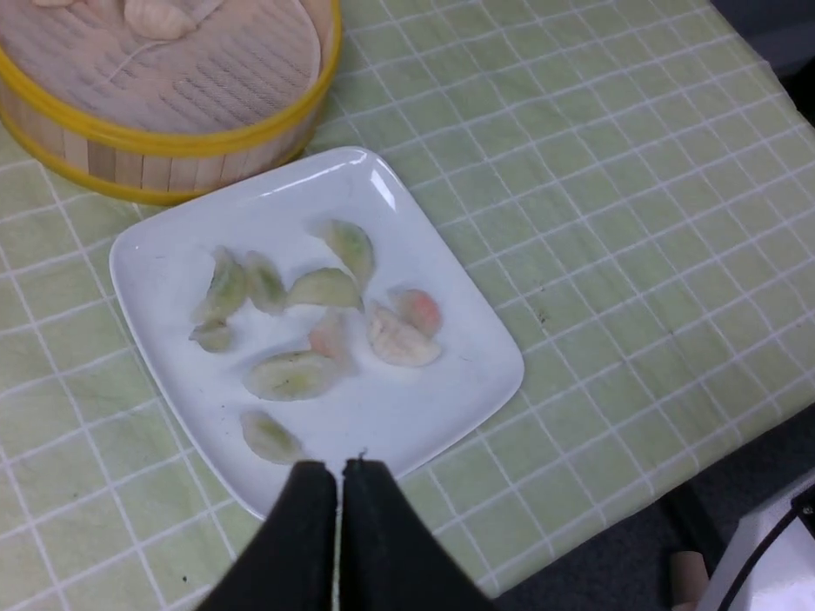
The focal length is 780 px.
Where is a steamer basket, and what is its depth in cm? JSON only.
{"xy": [156, 168], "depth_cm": 53.0}
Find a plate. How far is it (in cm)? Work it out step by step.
Position in the image: (396, 414)
Edge pixels: (224, 187), (404, 473)
Size in pixels = √((404 − 224)² + (473 − 187)²) = 338 px
Physical size ≈ 23.5 cm
Distance from the camera = focal length × physical size / size in pixels = 780 × 23.5 / 338 = 54.2 cm
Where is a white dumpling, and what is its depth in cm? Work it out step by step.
Position in the image: (404, 346)
Edge pixels: (368, 322), (426, 363)
Size in pixels = √((426 − 368)² + (363 − 322)²) = 71 px
Physical size ≈ 4.9 cm
Distance from the camera = focal length × physical size / size in pixels = 780 × 4.9 / 71 = 53.8 cm
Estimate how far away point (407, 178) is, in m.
0.628
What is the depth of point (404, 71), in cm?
67.6
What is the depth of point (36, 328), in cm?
50.4
